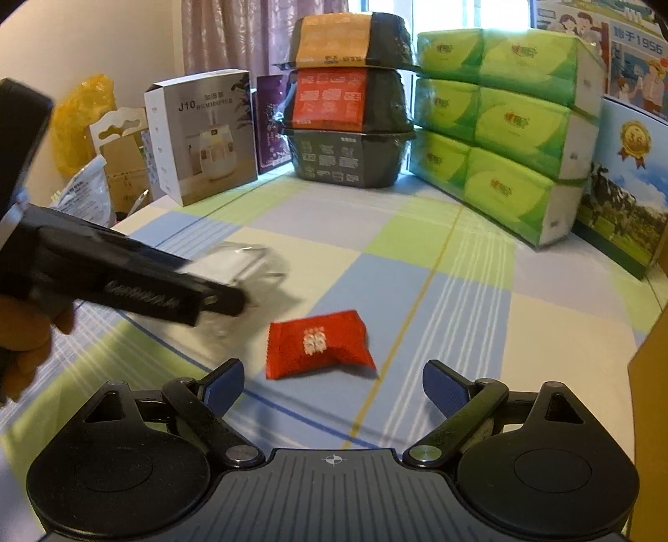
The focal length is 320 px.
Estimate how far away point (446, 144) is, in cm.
38.4
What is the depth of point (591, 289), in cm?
24.5
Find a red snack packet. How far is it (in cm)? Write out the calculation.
Position in the image: (312, 343)
Edge pixels: (267, 349), (365, 339)
Apparent size = √((365 − 267)² + (349 − 339)²) = 99 px
Real size ≈ 6.2 cm
Depth = focal length × real size / apparent size = 320 × 6.2 / 99 = 20.0 cm
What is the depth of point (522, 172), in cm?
28.2
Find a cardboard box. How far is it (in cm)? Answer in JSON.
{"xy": [200, 115], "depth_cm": 35.1}
